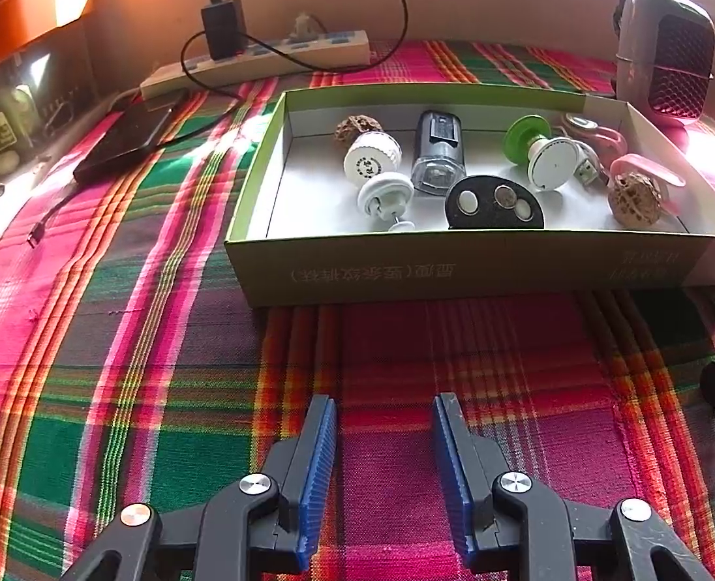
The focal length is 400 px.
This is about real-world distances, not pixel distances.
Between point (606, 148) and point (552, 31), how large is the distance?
14.35 inches

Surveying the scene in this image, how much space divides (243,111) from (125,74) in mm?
329

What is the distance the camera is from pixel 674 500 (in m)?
0.091

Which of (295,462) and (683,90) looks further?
(683,90)

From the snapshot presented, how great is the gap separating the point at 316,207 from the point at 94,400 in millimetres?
140

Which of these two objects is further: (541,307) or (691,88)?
(691,88)

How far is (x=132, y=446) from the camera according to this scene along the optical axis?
0.124 m

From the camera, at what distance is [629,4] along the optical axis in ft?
0.702

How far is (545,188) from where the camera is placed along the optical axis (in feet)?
0.656

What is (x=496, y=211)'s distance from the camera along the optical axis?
0.531 ft

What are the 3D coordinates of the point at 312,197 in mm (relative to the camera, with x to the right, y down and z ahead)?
(-24, -49, 206)

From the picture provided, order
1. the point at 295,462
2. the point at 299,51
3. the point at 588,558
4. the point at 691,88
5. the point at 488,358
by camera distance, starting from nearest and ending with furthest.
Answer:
1. the point at 588,558
2. the point at 295,462
3. the point at 488,358
4. the point at 691,88
5. the point at 299,51

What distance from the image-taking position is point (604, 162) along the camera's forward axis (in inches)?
8.14

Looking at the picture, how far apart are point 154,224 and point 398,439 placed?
180 millimetres

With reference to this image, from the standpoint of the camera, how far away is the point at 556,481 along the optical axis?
106 millimetres

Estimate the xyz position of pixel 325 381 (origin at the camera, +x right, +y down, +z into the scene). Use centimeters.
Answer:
(-1.1, 3.2, 13.8)

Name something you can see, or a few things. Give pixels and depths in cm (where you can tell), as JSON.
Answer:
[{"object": "black oval case", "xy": [494, 205], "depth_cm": 16.3}, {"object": "shallow green cardboard box", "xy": [487, 263], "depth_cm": 14.2}, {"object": "walnut", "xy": [635, 196], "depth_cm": 16.6}, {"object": "orange tray", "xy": [4, 19]}, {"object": "green-and-white spool", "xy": [539, 152], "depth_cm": 18.2}, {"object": "dark phone", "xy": [125, 143], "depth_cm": 27.1}]

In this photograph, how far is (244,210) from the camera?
0.155m
